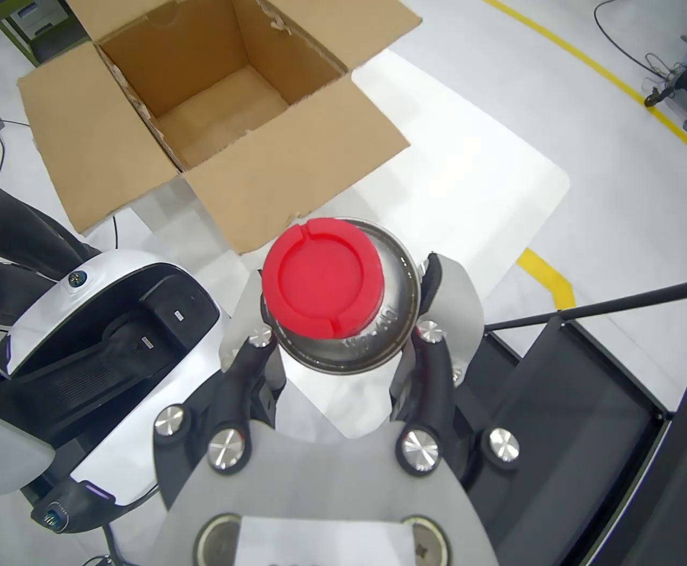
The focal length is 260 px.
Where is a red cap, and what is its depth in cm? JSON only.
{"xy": [323, 277], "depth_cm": 8.3}
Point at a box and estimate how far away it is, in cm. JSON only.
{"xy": [239, 97], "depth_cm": 48.3}
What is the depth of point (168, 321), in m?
0.736
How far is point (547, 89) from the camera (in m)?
1.344
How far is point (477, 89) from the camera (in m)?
1.329
